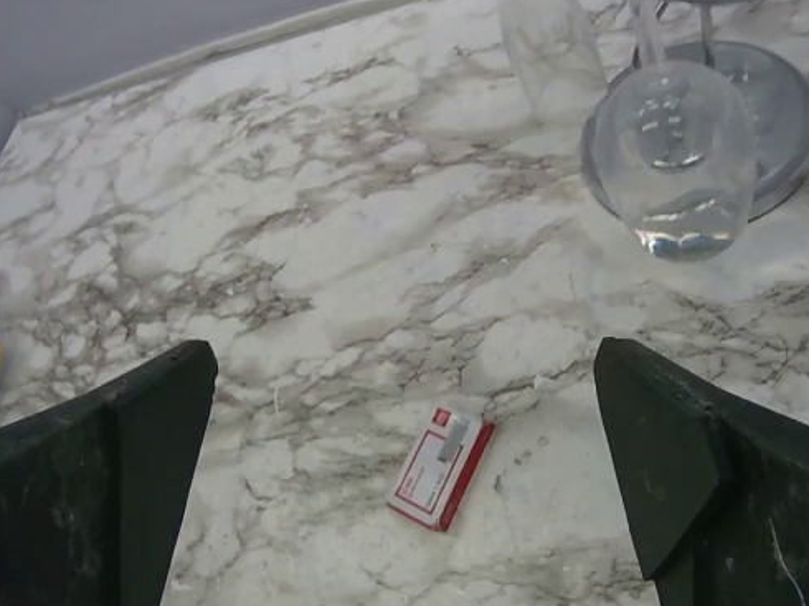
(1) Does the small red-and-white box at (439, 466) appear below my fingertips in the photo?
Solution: Yes.
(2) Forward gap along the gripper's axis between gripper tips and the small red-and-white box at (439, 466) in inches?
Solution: 2.8 in in the pointing direction.
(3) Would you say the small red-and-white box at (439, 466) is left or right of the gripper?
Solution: That's right.
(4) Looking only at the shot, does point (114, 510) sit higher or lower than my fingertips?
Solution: In the shot, point (114, 510) appears lower than the fingertips.
